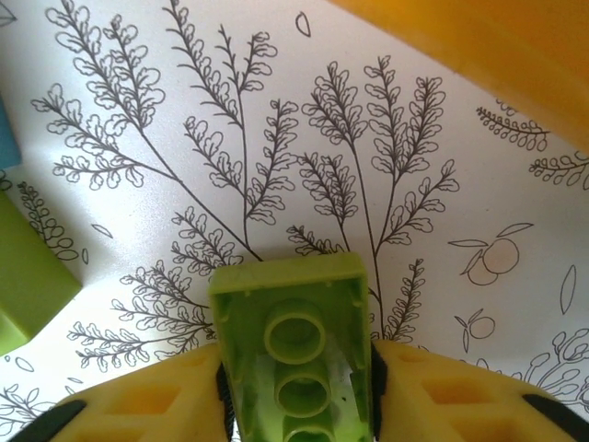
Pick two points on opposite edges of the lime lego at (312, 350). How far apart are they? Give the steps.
Physical size: about 3.2 cm
Opposite edges: (222, 357), (370, 346)
Size in the image = sqrt((370 - 222)^2 + (357 - 346)^2) = 148 px
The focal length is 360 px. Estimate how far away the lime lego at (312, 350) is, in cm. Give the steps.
Distance from the camera = focal length * physical size / size in the image = 360 * 3.2 / 148 = 7.8 cm
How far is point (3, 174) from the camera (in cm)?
7.4
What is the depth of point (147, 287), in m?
0.085
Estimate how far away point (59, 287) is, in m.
0.078
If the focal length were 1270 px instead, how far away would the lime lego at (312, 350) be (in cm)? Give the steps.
Distance from the camera = focal length * physical size / size in the image = 1270 * 3.2 / 148 = 27.5 cm
